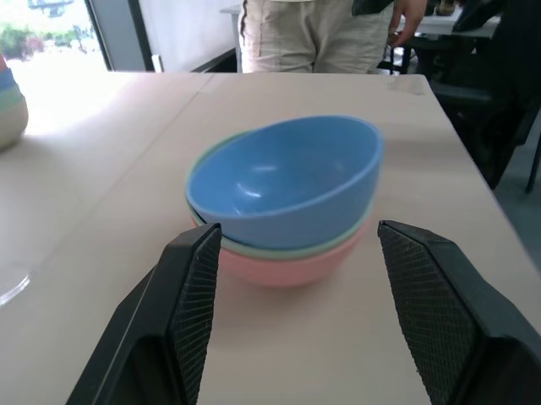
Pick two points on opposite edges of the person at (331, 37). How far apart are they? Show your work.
True size ~ 43.3 cm
Endpoints: (239, 37), (410, 37)
Size in pixels = 410 - 239 = 171 px
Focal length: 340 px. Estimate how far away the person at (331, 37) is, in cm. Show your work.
Depth = focal length * true size / size in pixels = 340 * 43.3 / 171 = 86.1 cm
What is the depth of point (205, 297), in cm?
8.0
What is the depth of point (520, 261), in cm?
25.4
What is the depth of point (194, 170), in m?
0.242
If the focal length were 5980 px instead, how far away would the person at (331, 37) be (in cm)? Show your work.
Depth = focal length * true size / size in pixels = 5980 * 43.3 / 171 = 1514.2 cm
